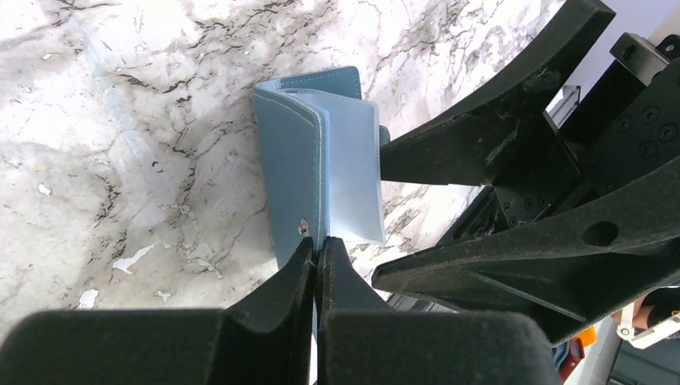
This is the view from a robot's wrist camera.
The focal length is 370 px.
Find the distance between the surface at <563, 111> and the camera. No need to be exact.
Roughly 24 in.
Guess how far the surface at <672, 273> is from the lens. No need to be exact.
Roughly 4 in.
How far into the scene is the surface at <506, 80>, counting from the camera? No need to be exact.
Roughly 7 in.
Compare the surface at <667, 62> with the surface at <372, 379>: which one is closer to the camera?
The surface at <372, 379>.
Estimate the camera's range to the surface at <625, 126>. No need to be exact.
Roughly 5 in.
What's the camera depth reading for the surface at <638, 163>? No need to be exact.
Roughly 5 in.
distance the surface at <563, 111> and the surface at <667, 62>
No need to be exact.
Roughly 22 in.
